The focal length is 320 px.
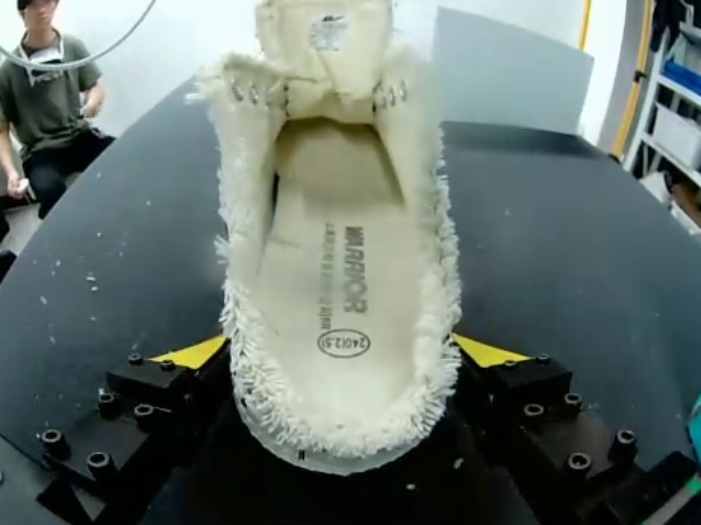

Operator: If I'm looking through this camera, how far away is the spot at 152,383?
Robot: around 2.5 inches
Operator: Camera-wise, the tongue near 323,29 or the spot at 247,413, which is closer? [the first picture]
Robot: the spot at 247,413
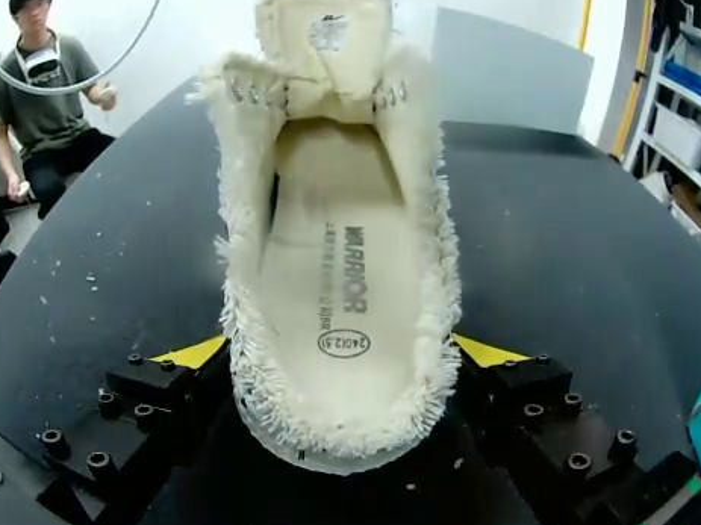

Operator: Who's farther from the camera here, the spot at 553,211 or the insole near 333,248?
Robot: the spot at 553,211
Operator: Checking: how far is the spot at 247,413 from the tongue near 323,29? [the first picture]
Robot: around 6.4 inches
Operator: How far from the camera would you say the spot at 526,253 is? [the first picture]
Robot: around 7.1 inches
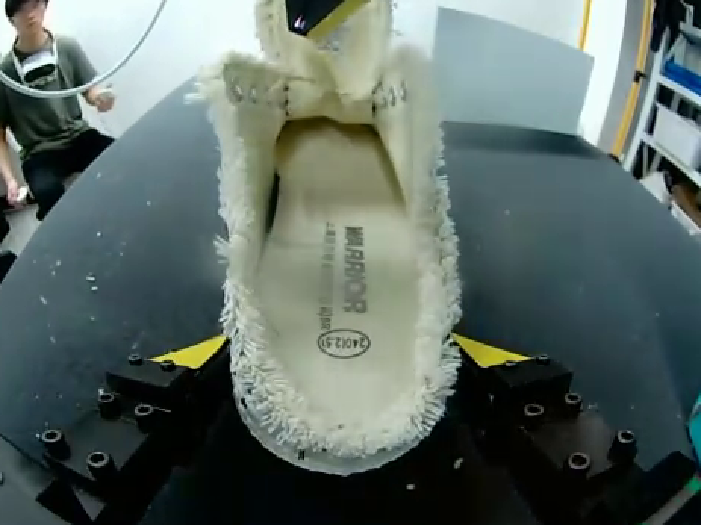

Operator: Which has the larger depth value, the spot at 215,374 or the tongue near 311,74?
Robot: the tongue near 311,74
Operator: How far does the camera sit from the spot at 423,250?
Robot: around 4.0 inches
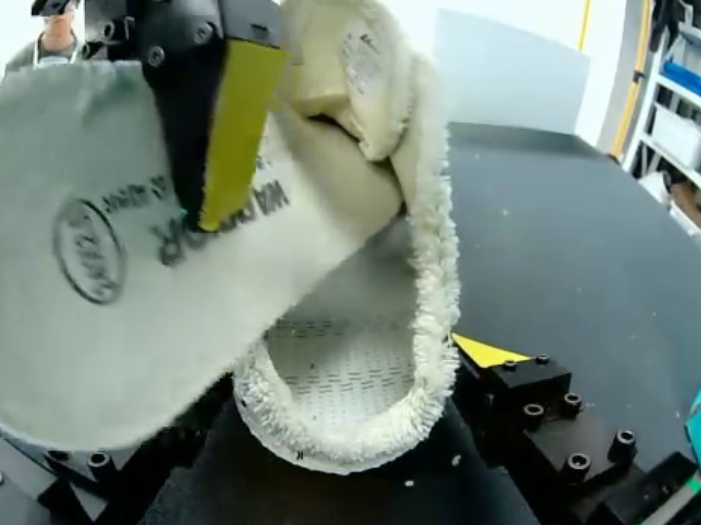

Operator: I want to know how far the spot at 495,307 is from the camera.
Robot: around 5.8 inches
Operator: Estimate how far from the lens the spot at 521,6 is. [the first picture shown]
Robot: around 44.1 inches
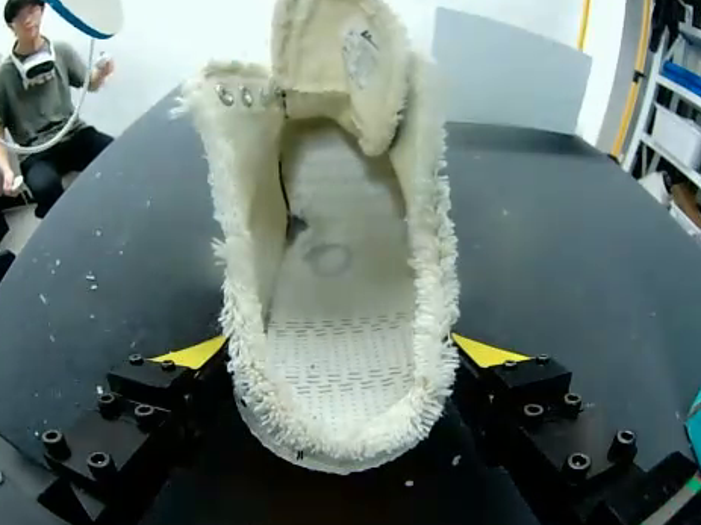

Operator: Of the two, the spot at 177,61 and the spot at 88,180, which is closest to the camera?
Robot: the spot at 88,180
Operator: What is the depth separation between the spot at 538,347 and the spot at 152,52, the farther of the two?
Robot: around 36.0 inches
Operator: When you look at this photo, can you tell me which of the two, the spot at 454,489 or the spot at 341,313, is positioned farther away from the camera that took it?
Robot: the spot at 341,313
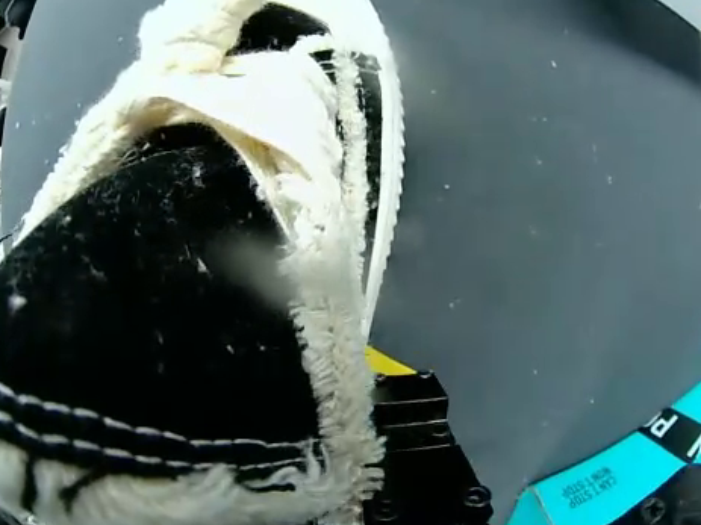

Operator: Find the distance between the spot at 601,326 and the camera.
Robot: around 5.8 inches
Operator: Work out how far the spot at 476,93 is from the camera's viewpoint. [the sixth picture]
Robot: around 4.9 inches
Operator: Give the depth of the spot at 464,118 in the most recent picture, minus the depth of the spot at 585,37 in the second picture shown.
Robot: -28.4 inches
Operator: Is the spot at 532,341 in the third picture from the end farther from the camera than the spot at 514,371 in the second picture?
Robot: yes
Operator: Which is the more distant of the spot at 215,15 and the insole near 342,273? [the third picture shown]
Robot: the spot at 215,15
